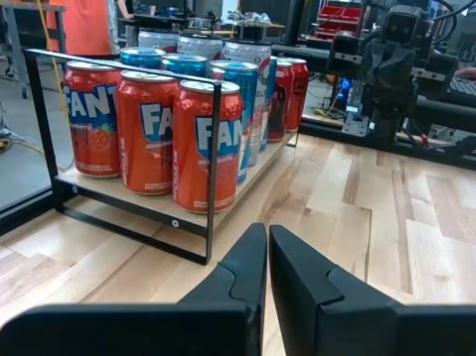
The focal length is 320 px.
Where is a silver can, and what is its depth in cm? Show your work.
Position in the image: (159, 39)
Edges: (138, 36), (176, 42)
Size in pixels = √((176 - 138)² + (42 - 36)²) = 38 px
Actual size ≈ 4.8 cm
Distance = focal length · actual size / size in pixels = 320 · 4.8 / 38 = 40.4 cm
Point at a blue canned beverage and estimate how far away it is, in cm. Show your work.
Position in the image: (141, 58)
Edges: (122, 55), (160, 59)
Size in pixels = √((160 - 122)² + (59 - 55)²) = 38 px
Actual size ≈ 4.4 cm
Distance = focal length · actual size / size in pixels = 320 · 4.4 / 38 = 37.1 cm
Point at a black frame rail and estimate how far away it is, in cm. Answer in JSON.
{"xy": [67, 189], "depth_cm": 36.3}
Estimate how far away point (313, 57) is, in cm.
105.3
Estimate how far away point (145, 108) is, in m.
0.289
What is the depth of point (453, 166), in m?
0.641
